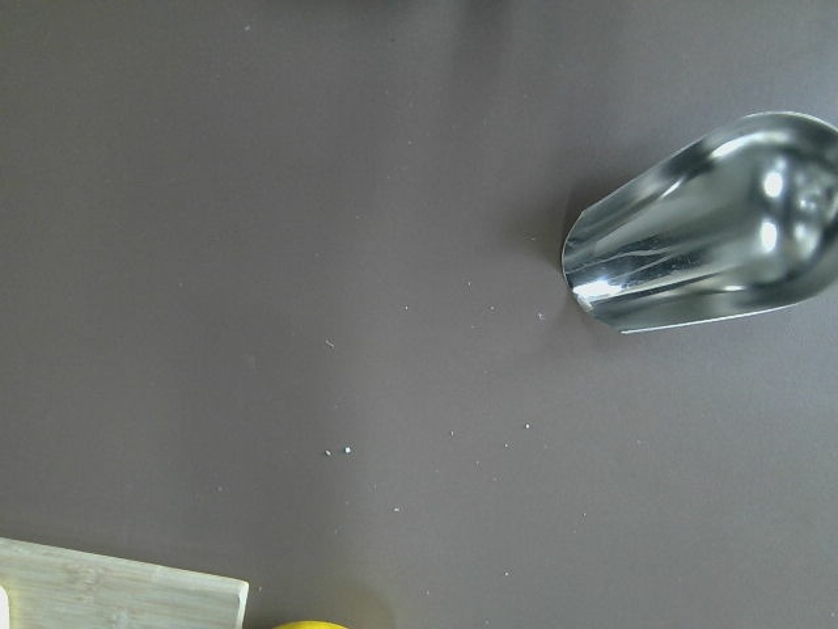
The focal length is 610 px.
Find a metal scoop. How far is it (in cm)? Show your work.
Pixel: (707, 231)
Opposite edges: (690, 145), (720, 320)
Size in pixels = √((720 - 690)² + (320 - 145)²) = 178 px
Real size ≈ 9.2 cm
Distance = focal length · real size / size in pixels = 610 · 9.2 / 178 = 31.5 cm
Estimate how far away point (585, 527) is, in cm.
34.8
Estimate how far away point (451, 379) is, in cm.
34.0
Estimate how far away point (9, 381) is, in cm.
33.0
